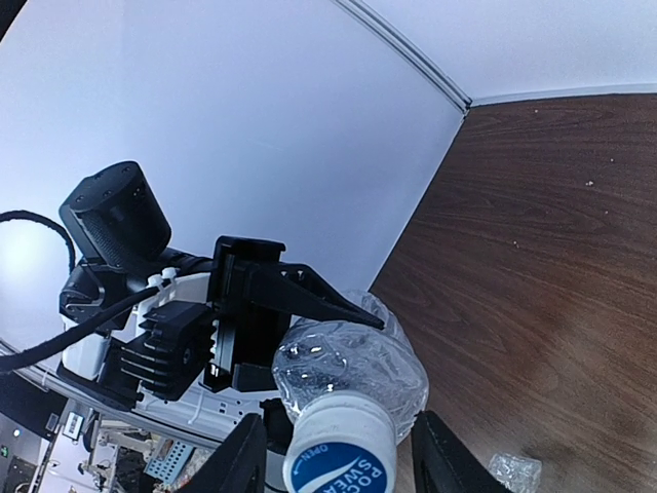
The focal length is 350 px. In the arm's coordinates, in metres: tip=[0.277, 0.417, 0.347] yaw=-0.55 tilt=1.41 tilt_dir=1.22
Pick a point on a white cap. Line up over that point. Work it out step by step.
White cap: pixel (343, 449)
Where the gripper would land: (339, 430)
Error right in the picture ≈ 0.012 m
Error up in the picture ≈ -0.010 m
Picture right, in the arm's axes = (cos(yaw), sin(yaw)) = (cos(-0.55), sin(-0.55)) = (0.853, -0.523)
Picture up, in the arm's axes = (-sin(yaw), cos(yaw)) = (0.523, 0.853)
Move = error right × picture right + error up × picture up = 0.012 × (0.853, -0.523) + (-0.010) × (0.523, 0.853) = (0.005, -0.015) m
Goal = tip + move = (0.277, 0.417) + (0.005, -0.015) = (0.282, 0.402) m
Distance to move = √(0.005² + (-0.015)²) = 0.016 m
Lined up before the move (within 0.02 m)? 0.016 < 0.02, so yes
